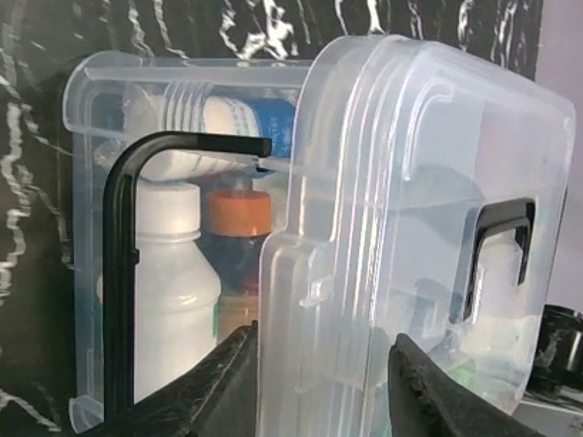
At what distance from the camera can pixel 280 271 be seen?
0.410 ft

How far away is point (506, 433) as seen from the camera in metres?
0.075

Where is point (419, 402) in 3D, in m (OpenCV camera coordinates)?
(0.022, 0.032, 0.093)

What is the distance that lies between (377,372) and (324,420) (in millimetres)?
17

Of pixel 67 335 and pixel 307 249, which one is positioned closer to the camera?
pixel 307 249

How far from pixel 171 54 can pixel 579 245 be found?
2.298 ft

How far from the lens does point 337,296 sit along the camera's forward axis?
0.416 ft

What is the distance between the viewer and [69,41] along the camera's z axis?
0.666 ft

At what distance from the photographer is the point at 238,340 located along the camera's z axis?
12.9 centimetres

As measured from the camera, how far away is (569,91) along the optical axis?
2.290ft

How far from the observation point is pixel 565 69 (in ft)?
2.270

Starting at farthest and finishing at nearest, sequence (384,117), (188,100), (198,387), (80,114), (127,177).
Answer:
(80,114)
(188,100)
(127,177)
(384,117)
(198,387)

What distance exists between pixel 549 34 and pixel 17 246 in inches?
27.02

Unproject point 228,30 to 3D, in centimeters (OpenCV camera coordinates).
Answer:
(-2.8, -8.4, 26.2)

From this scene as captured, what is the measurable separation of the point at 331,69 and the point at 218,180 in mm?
61

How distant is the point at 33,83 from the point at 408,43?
12.9 cm

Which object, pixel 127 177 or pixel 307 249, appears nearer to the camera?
pixel 307 249

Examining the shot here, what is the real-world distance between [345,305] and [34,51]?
0.456 feet

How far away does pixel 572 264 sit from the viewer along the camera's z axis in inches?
30.63

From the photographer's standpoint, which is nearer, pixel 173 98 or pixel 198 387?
pixel 198 387

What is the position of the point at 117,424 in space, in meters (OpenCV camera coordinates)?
(-0.026, 0.031, 0.082)

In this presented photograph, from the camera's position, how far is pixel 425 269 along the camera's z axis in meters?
0.150

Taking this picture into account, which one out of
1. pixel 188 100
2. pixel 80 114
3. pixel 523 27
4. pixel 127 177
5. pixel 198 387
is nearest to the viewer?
pixel 198 387
